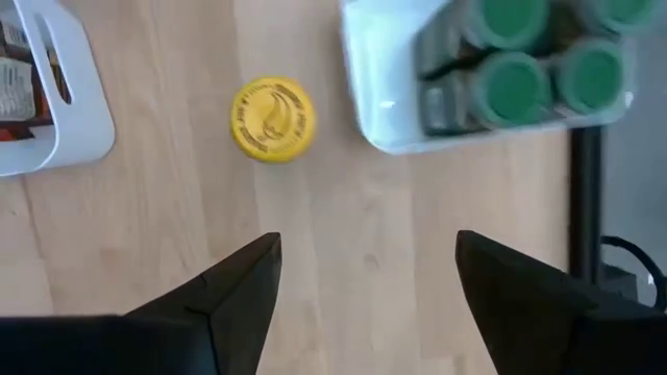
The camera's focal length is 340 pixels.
pixel column 583, row 95 distance to camera: 20.2 centimetres.
pixel column 488, row 135 camera depth: 23.6 centimetres.
farther from lens, pixel column 565, row 302 or pixel column 133, row 227: Pixel column 133, row 227.
pixel column 377, row 345 camera distance: 32.7 centimetres.
pixel column 377, row 345 distance from pixel column 488, row 135: 22.0 centimetres.
pixel column 521, row 350 camera range: 7.3 centimetres.
